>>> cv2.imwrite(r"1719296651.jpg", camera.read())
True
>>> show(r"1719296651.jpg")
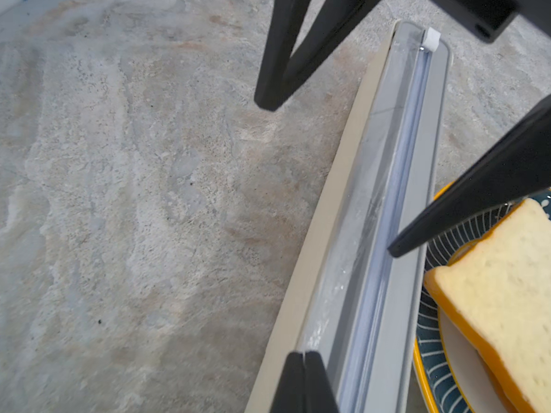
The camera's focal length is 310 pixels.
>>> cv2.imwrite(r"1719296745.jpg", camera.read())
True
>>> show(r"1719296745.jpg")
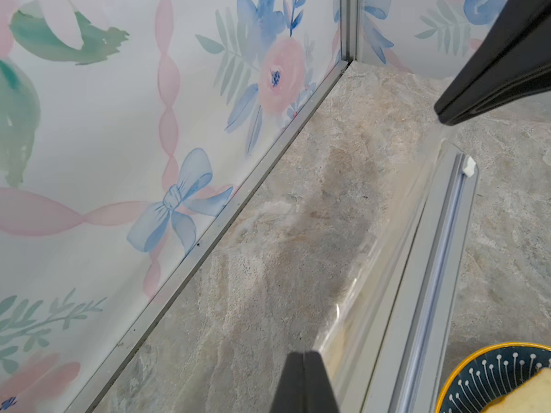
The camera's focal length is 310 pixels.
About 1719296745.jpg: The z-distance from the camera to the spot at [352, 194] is 0.464 metres.
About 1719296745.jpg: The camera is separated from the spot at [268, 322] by 0.386 metres.
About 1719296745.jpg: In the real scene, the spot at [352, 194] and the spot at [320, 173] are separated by 0.064 metres, point to point.
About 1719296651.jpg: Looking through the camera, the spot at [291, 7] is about 0.103 metres away.
